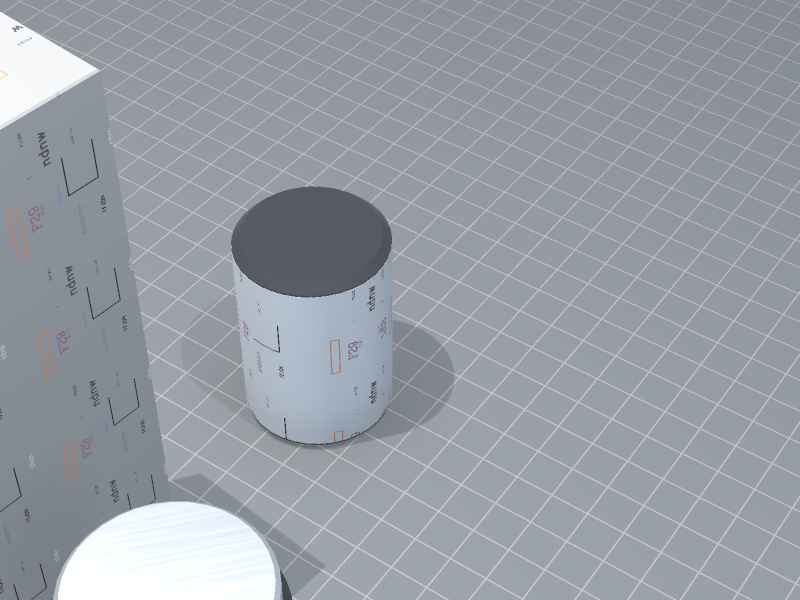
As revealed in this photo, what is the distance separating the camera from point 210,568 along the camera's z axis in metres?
0.554

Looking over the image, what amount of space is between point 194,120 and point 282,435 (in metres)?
0.266

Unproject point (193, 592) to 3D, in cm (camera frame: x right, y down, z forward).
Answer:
(-7.3, 10.4, 54.6)

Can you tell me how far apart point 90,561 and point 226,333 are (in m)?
0.268

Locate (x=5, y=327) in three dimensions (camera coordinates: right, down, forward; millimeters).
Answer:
(-137, 10, 534)

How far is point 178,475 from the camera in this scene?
0.744 metres

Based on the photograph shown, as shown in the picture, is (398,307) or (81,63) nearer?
(81,63)

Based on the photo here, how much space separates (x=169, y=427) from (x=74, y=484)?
15.6cm

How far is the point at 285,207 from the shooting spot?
0.717 meters

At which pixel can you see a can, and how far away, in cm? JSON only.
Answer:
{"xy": [315, 313], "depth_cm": 68.8}

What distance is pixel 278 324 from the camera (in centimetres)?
69.7

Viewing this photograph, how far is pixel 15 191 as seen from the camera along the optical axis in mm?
506

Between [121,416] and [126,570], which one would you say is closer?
[126,570]

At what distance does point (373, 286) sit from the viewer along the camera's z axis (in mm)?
695

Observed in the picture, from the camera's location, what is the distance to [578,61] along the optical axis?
0.985 metres

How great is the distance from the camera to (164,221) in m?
0.875

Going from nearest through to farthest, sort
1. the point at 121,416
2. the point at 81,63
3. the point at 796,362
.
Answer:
the point at 81,63, the point at 121,416, the point at 796,362

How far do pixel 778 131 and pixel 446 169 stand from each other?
0.206 metres
